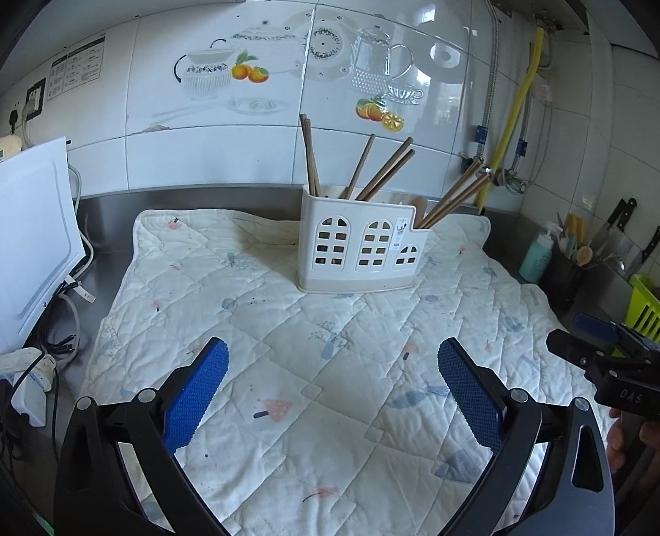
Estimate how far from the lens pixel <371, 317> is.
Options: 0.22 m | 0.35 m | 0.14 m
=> 0.35 m
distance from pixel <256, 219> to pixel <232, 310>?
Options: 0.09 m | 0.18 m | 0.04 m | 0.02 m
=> 0.18 m
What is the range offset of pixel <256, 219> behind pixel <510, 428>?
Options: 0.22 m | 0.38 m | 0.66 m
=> 0.38 m
